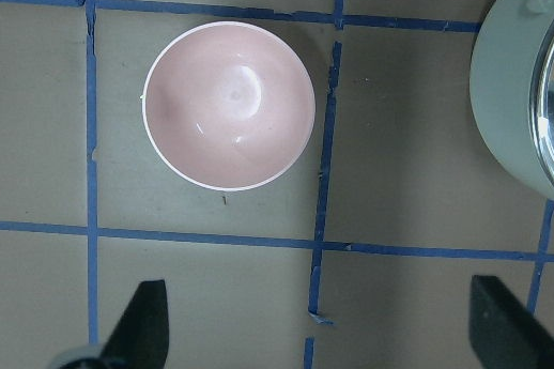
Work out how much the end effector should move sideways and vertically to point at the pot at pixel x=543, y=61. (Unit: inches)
right: 7.0 and up: 2.9
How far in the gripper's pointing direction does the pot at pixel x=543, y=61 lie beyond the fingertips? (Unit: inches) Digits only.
8.1
